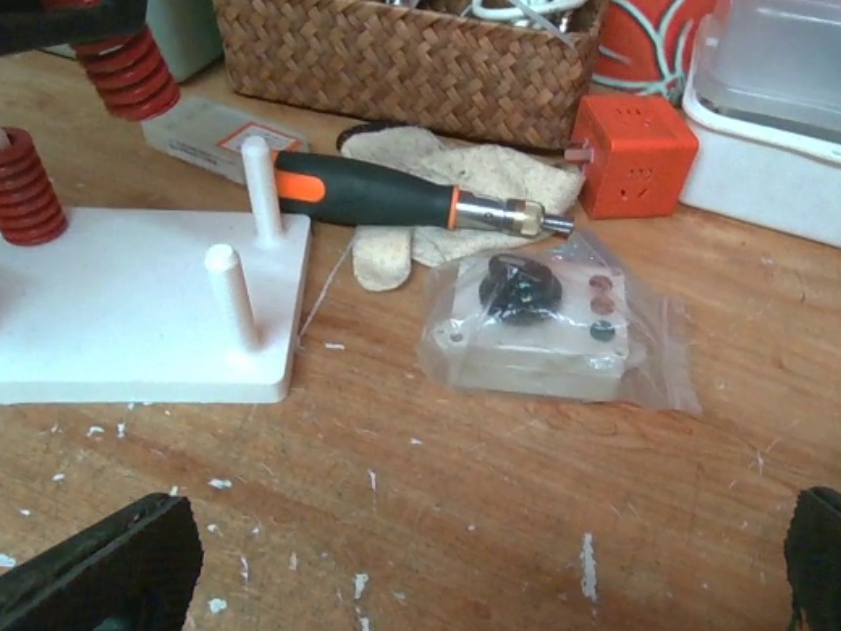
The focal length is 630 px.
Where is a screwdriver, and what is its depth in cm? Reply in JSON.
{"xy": [335, 190], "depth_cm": 34.8}
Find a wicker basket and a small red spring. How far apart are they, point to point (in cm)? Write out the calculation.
Wicker basket: pixel (350, 55), depth ≈ 41.8 cm
Small red spring: pixel (126, 68), depth ≈ 23.4 cm
Gap in the image plane ≈ 8.9 cm
Depth gap = 41.8 - 23.4 = 18.4 cm
Distance = √(gap in the image plane² + depth gap²) = √(8.9² + 18.4²) = 20.4 cm
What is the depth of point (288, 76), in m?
0.439
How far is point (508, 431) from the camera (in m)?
0.292
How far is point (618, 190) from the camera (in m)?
0.393
